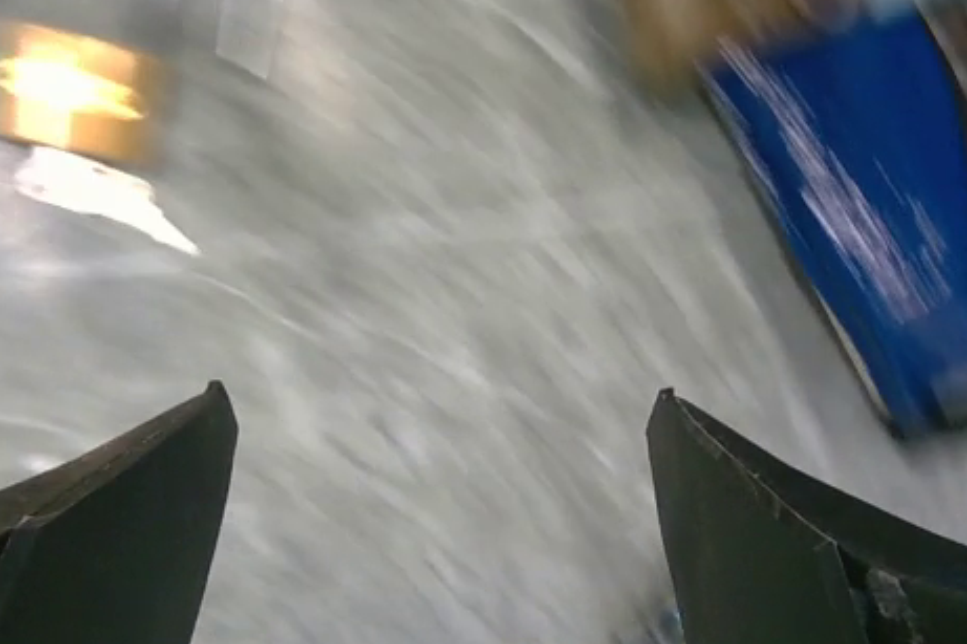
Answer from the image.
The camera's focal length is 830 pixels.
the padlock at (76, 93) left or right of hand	left
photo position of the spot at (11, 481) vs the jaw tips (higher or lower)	lower
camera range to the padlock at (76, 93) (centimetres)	32
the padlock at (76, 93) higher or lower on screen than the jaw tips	higher
